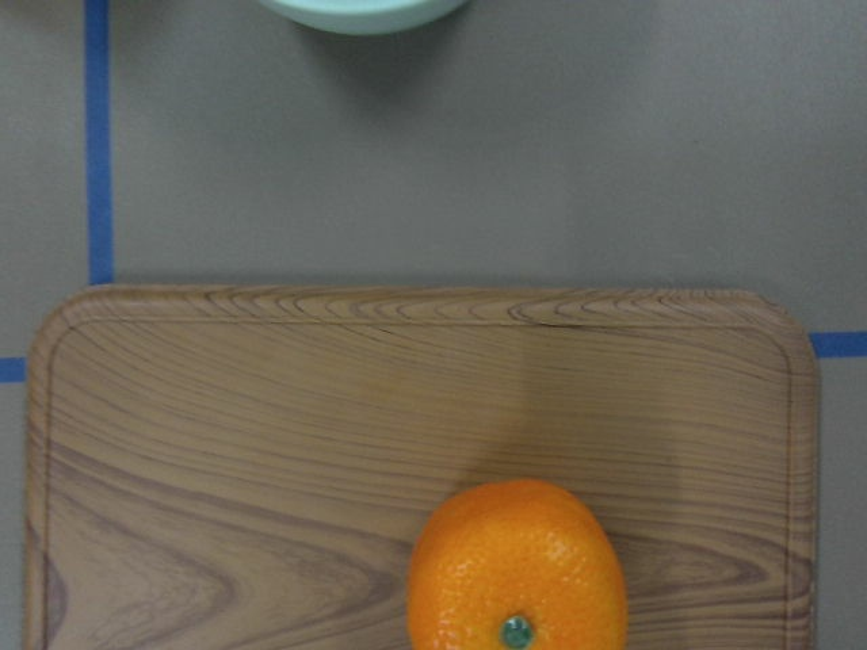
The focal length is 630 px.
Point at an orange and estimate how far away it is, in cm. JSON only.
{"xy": [516, 569], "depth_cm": 18.8}
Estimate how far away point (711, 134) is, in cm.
25.1
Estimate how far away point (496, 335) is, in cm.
23.6
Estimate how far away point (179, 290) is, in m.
0.24
